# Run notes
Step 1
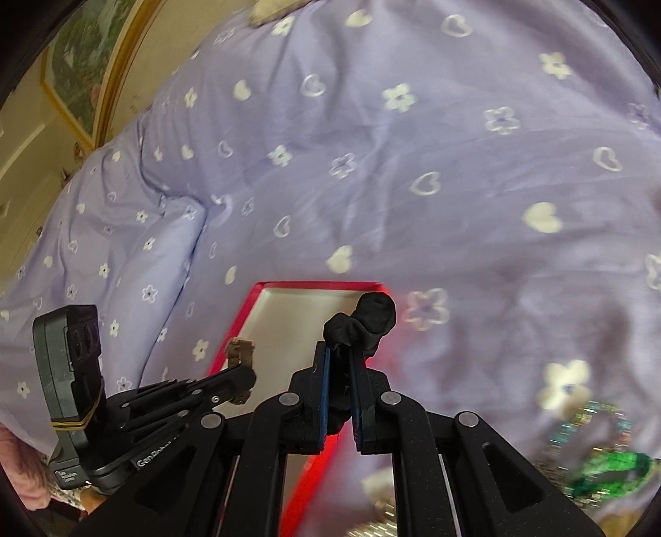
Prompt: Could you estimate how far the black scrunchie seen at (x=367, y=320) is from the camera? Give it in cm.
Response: It's roughly 11.6 centimetres from the lens.

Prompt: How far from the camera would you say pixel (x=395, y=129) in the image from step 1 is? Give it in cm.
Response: 30.4 centimetres, roughly.

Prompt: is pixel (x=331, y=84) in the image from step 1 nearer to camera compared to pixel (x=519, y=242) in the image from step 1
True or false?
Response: False.

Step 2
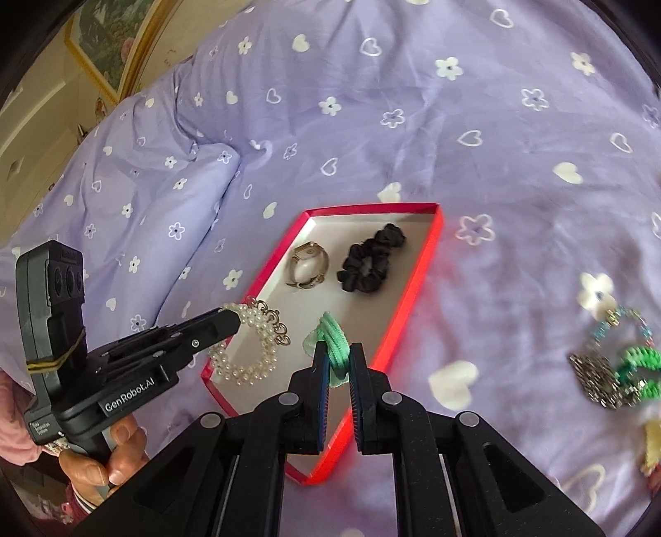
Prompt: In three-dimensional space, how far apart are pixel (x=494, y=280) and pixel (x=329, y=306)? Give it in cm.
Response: About 17.1 centimetres.

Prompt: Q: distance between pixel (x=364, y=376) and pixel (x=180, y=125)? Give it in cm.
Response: approx 91.0 centimetres

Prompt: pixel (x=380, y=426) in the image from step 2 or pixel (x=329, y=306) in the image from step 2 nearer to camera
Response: Pixel (x=380, y=426) in the image from step 2 sits closer.

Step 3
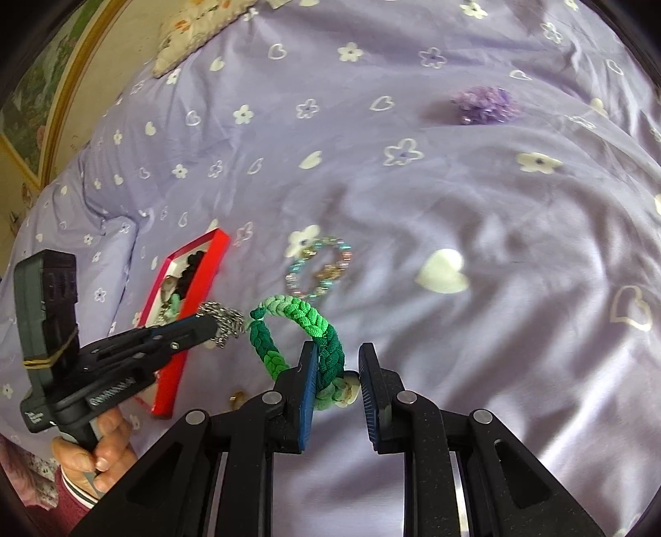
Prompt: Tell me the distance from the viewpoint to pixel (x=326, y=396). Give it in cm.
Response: 11.9 centimetres.

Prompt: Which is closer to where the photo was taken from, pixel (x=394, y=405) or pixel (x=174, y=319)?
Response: It's pixel (x=394, y=405).

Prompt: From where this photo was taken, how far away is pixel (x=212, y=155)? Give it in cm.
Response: That's 47.9 centimetres.

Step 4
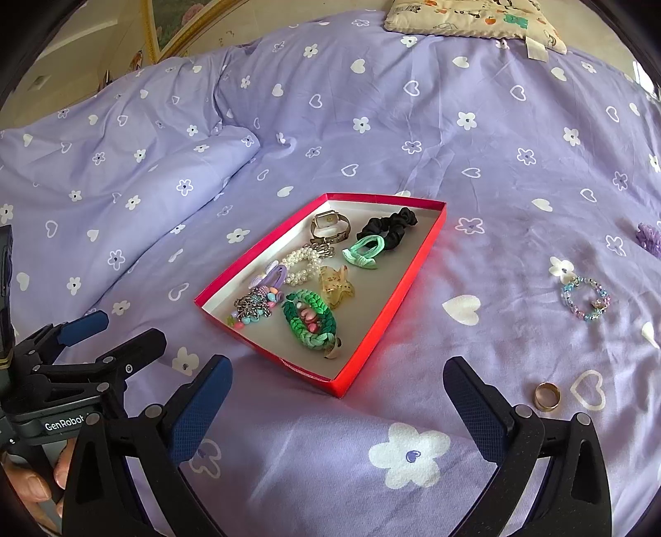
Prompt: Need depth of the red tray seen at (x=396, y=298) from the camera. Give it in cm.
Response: It's about 21.5 centimetres away.

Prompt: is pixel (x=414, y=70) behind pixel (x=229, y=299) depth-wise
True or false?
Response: True.

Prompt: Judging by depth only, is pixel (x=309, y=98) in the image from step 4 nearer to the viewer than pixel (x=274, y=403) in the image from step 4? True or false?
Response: False.

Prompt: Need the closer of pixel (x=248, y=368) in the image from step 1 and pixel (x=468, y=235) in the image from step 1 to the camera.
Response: Pixel (x=248, y=368) in the image from step 1 is in front.

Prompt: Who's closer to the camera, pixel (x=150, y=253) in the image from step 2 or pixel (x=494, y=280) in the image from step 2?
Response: The closer one is pixel (x=494, y=280) in the image from step 2.

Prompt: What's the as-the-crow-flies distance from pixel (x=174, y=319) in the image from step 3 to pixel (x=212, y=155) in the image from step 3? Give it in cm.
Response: I'd say 36.8 centimetres.

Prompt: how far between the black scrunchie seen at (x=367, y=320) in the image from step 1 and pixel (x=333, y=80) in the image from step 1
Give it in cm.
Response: Best guess: 36.2 centimetres.

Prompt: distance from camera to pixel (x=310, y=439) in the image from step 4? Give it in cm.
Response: 12.7 centimetres.

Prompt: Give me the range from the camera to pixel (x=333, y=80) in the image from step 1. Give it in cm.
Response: It's about 28.9 centimetres away.

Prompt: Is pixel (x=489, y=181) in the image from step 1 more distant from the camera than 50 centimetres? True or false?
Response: False.

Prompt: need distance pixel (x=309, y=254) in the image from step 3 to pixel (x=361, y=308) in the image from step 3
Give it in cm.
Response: Around 8.6 centimetres.

